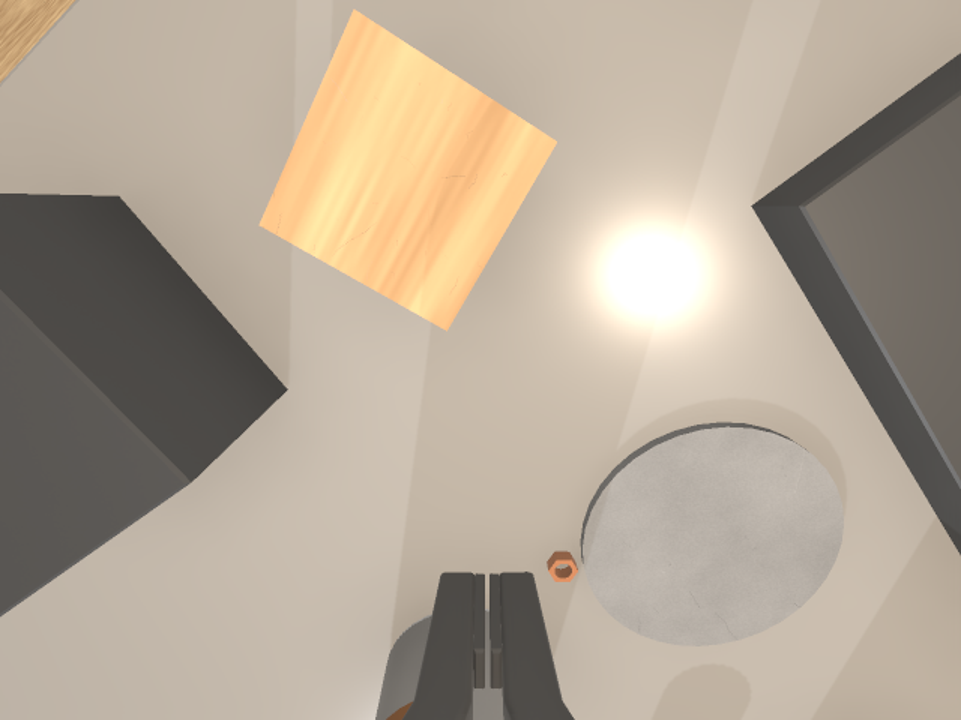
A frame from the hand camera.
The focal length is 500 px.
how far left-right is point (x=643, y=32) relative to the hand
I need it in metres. I'd say 0.043m right.
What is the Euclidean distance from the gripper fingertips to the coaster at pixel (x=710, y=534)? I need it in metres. Distance is 0.110m.
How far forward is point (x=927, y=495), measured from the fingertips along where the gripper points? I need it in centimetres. About 6.7cm, forward only.
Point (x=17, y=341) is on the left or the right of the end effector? My answer: left.
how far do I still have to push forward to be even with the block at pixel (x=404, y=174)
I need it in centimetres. Estimated 2.1cm.
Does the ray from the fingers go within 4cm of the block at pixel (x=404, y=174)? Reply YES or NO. NO
